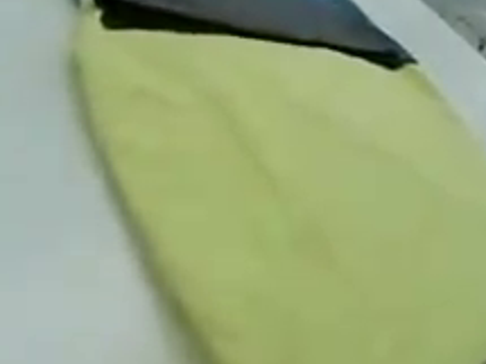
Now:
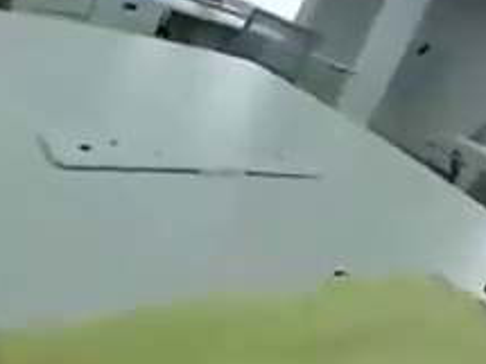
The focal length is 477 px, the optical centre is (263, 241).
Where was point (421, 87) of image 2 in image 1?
out of view
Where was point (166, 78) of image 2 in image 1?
out of view
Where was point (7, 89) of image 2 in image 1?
out of view
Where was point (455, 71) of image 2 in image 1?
out of view
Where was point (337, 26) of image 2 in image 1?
out of view
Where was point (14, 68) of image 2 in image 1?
out of view
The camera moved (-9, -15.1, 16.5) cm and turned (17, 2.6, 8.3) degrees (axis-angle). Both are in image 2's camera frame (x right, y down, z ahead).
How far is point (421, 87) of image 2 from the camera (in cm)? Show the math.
In image 1: out of view, so can't triangulate
Depth ~ 512.6 cm
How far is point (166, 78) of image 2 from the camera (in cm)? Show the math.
In image 1: out of view, so can't triangulate
Depth ~ 64.7 cm
